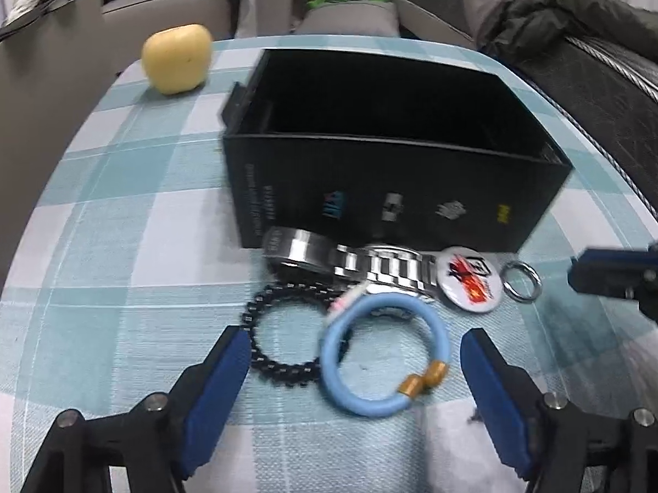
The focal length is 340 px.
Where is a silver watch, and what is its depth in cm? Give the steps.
Pixel: (294, 251)
Edge pixels: (263, 249), (435, 273)
Apparent span = sqrt((435 - 263)**2 + (273 - 249)**2) = 174 px
Real span ~ 8.5 cm
Depth = focal length * real span / apparent span = 340 * 8.5 / 174 = 16.6 cm
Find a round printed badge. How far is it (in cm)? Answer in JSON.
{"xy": [468, 279], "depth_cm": 17.5}
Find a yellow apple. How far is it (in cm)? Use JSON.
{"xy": [175, 55], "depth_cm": 24.5}
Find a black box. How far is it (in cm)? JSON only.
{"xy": [352, 147], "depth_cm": 13.3}
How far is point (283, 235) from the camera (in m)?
0.156
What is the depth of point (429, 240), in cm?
18.5
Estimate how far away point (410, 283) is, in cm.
16.1
